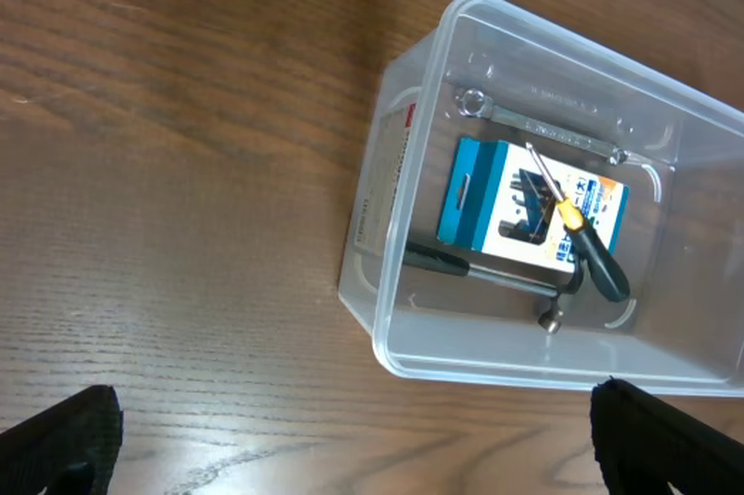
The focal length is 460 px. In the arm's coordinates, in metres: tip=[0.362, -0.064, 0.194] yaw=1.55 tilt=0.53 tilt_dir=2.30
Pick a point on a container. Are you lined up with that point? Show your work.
Container: pixel (717, 174)
Going straight down, the gripper lands at: (239, 261)
Offset right in the picture ≈ 0.373 m
Offset up in the picture ≈ 0.061 m
Picture right, in the arm's axes = (cos(yaw), sin(yaw)) = (cos(1.55), sin(1.55)) = (0.021, 1.000)
Picture up, in the arm's axes = (-sin(yaw), cos(yaw)) = (-1.000, 0.021)
Move = offset right × picture right + offset up × picture up = 0.373 × (0.021, 1.000) + 0.061 × (-1.000, 0.021) = (-0.053, 0.374) m
New position = tip + move = (0.362, -0.064) + (-0.053, 0.374) = (0.309, 0.310) m
Distance to move = √((-0.053)² + 0.374²) = 0.378 m
Lined up (within 0.02 m)? 0.378 ≥ 0.02, so no
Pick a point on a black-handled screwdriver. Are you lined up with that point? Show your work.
Black-handled screwdriver: pixel (610, 280)
Going straight down, the gripper lands at: (239, 261)
Offset right in the picture ≈ 0.261 m
Offset up in the picture ≈ -0.021 m
Picture right, in the arm's axes = (cos(yaw), sin(yaw)) = (cos(1.55), sin(1.55)) = (0.021, 1.000)
Picture up, in the arm's axes = (-sin(yaw), cos(yaw)) = (-1.000, 0.021)
Move = offset right × picture right + offset up × picture up = 0.261 × (0.021, 1.000) + (-0.021) × (-1.000, 0.021) = (0.026, 0.261) m
New position = tip + move = (0.362, -0.064) + (0.026, 0.261) = (0.388, 0.197) m
Distance to move = √(0.026² + 0.261²) = 0.262 m
Lined up (within 0.02 m)? 0.262 ≥ 0.02, so no
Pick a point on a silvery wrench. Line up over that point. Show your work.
Silvery wrench: pixel (477, 105)
Going straight down, the gripper lands at: (239, 261)
Offset right in the picture ≈ 0.166 m
Offset up in the picture ≈ 0.105 m
Picture right, in the arm's axes = (cos(yaw), sin(yaw)) = (cos(1.55), sin(1.55)) = (0.021, 1.000)
Picture up, in the arm's axes = (-sin(yaw), cos(yaw)) = (-1.000, 0.021)
Move = offset right × picture right + offset up × picture up = 0.166 × (0.021, 1.000) + 0.105 × (-1.000, 0.021) = (-0.102, 0.168) m
New position = tip + move = (0.362, -0.064) + (-0.102, 0.168) = (0.260, 0.104) m
Distance to move = √((-0.102)² + 0.168²) = 0.197 m
Lined up to begin with (within 0.02 m)? 0.197 ≥ 0.02, so no
